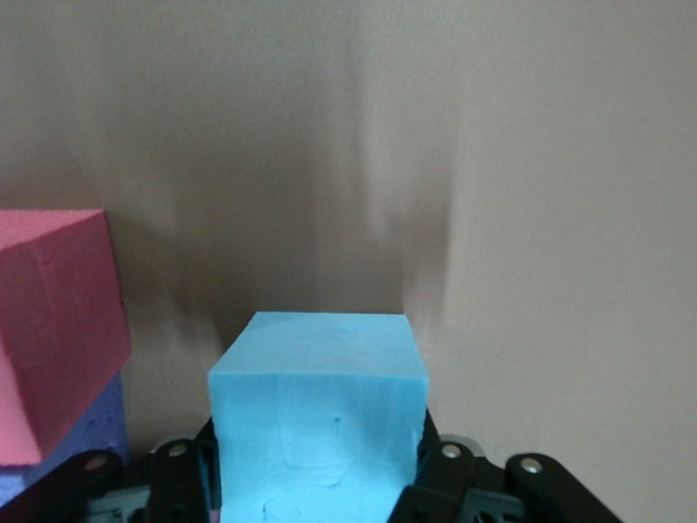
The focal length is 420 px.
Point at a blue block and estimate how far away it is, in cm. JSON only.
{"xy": [318, 394], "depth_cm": 11.4}
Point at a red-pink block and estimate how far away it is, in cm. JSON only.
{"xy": [63, 331], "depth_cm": 12.7}
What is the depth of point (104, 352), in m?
0.149
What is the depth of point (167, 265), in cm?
15.9
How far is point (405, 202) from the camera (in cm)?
15.8
